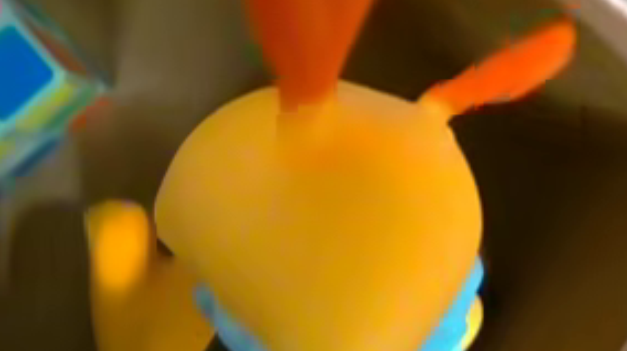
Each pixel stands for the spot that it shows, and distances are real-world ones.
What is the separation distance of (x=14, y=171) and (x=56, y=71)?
5.3cm

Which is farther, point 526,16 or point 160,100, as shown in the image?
point 160,100

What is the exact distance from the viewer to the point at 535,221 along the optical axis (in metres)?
0.210

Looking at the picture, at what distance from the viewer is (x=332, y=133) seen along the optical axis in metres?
0.084

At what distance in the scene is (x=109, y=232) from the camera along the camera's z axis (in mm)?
184

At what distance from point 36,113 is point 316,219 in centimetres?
9.9

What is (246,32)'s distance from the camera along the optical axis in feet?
0.686

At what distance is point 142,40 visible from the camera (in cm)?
20.7

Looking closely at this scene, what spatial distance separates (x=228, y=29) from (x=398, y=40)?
1.99 inches

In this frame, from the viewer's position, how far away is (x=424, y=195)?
83 mm

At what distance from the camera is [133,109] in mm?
208

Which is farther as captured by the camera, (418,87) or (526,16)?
(418,87)

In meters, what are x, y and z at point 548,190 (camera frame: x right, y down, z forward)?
(0.067, 0.004, 0.208)

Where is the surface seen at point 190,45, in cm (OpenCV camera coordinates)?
(-3.6, -3.8, 20.8)

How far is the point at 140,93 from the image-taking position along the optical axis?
0.681 feet

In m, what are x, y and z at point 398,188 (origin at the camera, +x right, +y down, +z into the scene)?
(0.010, 0.001, 0.082)

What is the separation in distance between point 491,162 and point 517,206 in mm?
15

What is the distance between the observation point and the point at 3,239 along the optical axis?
0.206 meters

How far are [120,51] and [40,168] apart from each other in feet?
0.134

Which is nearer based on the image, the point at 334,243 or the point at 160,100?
the point at 334,243

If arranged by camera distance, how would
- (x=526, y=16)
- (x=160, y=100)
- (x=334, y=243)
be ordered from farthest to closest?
(x=160, y=100), (x=526, y=16), (x=334, y=243)

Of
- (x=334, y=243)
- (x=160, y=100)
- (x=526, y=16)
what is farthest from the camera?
(x=160, y=100)
